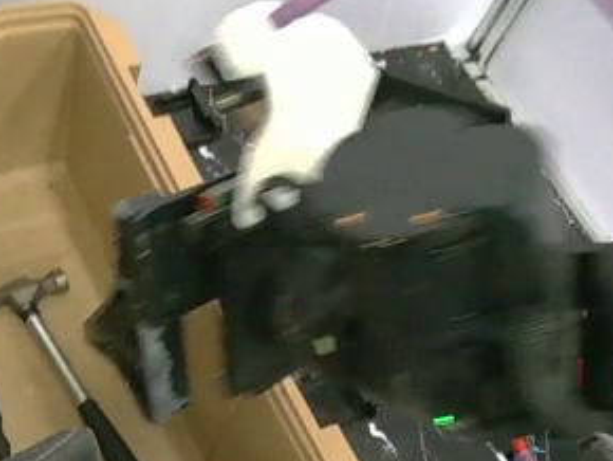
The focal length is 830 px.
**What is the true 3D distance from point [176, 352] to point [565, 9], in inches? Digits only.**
32

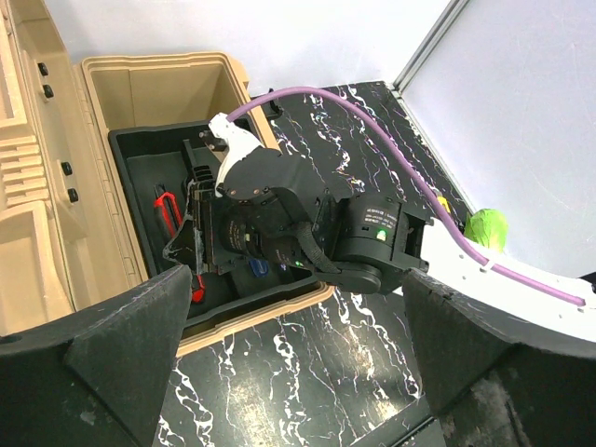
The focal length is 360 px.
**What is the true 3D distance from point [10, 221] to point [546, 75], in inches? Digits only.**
35

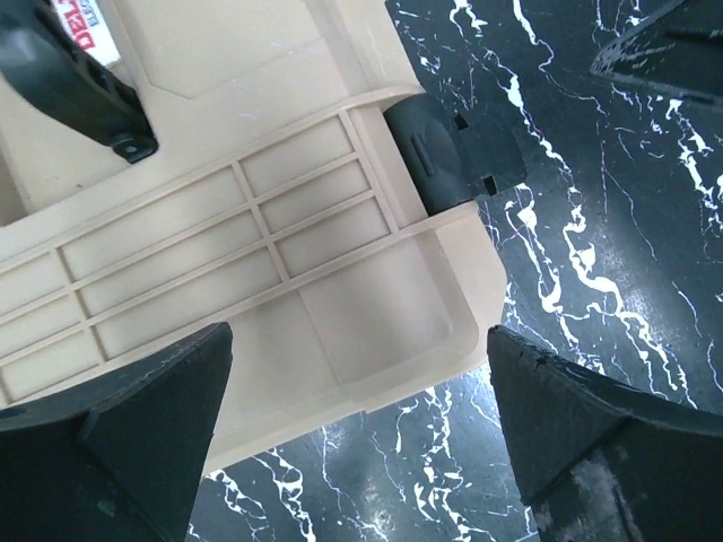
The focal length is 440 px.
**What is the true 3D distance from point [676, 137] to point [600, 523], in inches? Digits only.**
16

